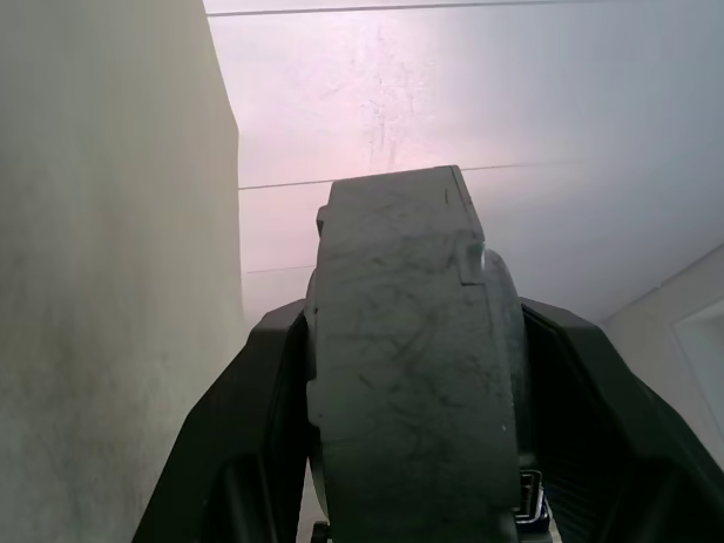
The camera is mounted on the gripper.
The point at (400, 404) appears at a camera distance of 0.07 metres.
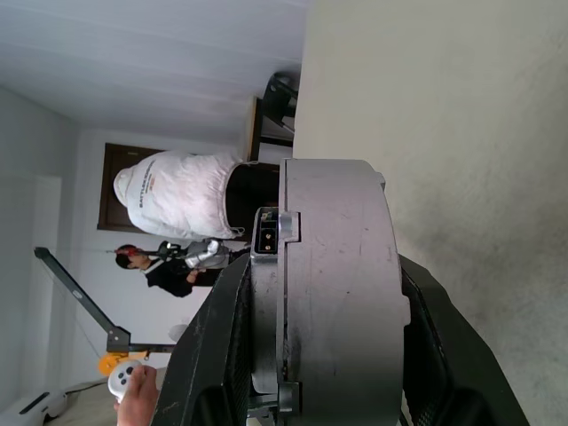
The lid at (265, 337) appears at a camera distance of 0.07 metres.
